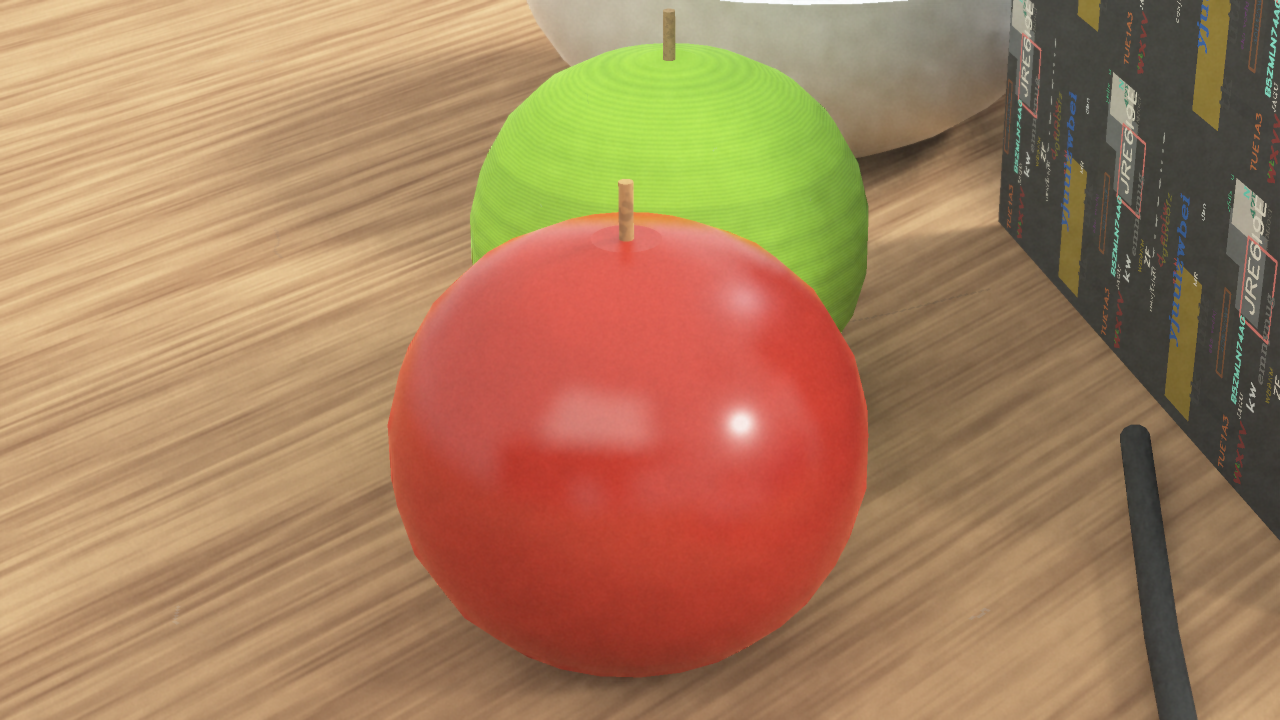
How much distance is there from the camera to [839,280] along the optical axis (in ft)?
1.569

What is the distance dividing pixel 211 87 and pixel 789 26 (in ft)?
0.664

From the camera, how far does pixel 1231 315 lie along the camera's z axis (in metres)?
0.469

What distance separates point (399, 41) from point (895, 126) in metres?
0.192

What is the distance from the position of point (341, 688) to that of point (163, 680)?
32 millimetres

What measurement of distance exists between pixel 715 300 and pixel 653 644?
0.057 metres

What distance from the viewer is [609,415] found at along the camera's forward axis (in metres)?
0.375

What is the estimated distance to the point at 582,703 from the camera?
411 mm

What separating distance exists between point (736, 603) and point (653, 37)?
0.238 metres

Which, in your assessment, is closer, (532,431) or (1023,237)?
(532,431)

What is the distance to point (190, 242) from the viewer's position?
1.956 feet

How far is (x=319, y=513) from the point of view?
0.472m

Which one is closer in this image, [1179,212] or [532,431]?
[532,431]

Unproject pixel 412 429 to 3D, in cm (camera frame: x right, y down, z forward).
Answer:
(-3.8, 1.1, 39.5)

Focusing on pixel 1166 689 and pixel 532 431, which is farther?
pixel 1166 689

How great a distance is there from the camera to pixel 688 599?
15.11 inches

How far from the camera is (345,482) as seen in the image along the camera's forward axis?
1.586 ft

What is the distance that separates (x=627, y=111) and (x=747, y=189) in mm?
29

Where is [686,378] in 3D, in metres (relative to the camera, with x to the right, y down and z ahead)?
(0.007, 0.003, 0.377)

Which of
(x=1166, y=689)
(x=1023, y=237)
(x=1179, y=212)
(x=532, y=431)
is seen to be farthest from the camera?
(x=1023, y=237)

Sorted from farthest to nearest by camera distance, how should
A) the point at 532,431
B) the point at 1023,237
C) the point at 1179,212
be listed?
the point at 1023,237, the point at 1179,212, the point at 532,431

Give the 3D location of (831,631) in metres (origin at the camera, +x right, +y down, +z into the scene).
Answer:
(0.035, 0.049, 0.431)

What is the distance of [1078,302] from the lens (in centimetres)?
55.1
